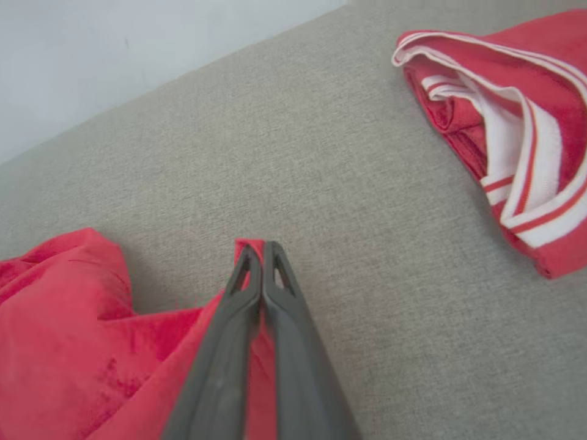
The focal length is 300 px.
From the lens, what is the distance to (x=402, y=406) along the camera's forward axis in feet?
0.467

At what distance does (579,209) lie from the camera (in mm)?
134

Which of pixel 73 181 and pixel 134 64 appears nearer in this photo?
pixel 73 181

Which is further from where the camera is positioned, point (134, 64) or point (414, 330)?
point (134, 64)

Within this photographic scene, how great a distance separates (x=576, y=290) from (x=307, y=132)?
0.188 m

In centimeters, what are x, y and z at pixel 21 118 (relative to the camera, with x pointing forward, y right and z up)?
(50.3, -49.0, 18.5)

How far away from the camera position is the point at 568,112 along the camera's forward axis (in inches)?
6.25

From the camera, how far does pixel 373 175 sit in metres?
0.204

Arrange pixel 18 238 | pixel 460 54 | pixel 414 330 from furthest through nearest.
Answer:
1. pixel 18 238
2. pixel 460 54
3. pixel 414 330

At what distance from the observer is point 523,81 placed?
0.574ft

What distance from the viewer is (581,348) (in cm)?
13.8

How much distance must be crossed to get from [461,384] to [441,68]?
18.8 centimetres

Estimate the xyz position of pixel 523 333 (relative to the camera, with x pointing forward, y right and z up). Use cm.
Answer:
(14.6, 11.3, -5.6)

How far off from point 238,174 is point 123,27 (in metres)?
0.394

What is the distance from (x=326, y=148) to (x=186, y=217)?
11.7 centimetres

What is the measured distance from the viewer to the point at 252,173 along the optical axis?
0.753 feet

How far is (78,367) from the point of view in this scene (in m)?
0.139

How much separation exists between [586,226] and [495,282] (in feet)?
0.148

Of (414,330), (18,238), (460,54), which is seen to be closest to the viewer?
(414,330)

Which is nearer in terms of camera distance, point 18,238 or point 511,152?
point 511,152

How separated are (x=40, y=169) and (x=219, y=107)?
229 mm

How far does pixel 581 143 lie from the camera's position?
0.150 metres

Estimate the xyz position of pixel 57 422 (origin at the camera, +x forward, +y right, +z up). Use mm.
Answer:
(134, -122, -105)
